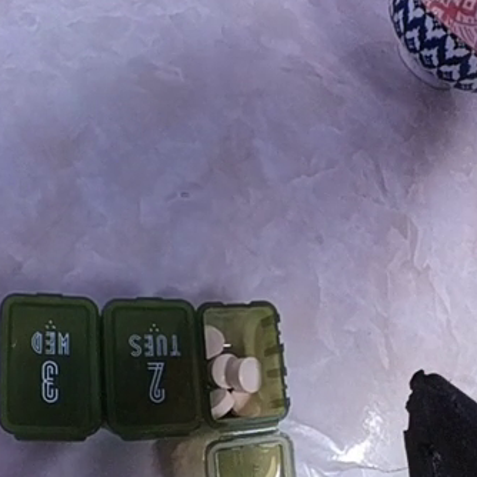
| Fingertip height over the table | 64 mm |
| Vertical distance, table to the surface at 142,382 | 25 mm |
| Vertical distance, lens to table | 166 mm |
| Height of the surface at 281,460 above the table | 18 mm |
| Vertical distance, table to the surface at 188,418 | 23 mm |
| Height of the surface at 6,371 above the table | 25 mm |
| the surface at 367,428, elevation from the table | 0 mm |
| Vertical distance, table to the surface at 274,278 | 0 mm |
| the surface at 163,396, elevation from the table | 25 mm |
